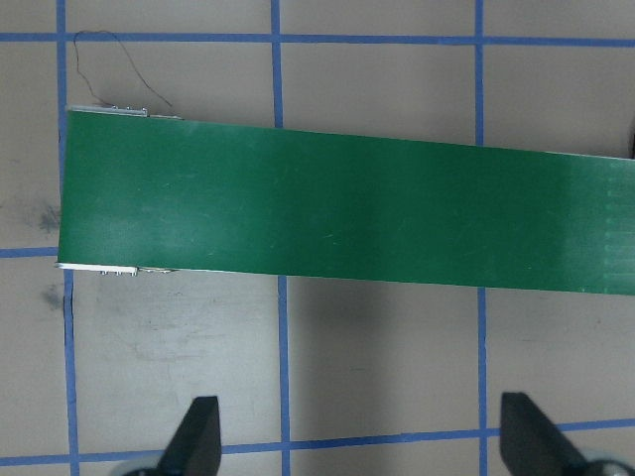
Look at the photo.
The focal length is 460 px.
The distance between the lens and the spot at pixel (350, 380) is 548 mm.
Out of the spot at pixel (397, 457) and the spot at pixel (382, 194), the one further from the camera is the spot at pixel (397, 457).
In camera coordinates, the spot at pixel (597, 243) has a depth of 498 mm.
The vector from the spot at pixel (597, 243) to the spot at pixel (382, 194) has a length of 243 mm.
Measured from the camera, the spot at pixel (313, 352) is 544 mm away.
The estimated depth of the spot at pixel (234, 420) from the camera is 538 mm.
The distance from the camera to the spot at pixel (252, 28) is 534 mm.
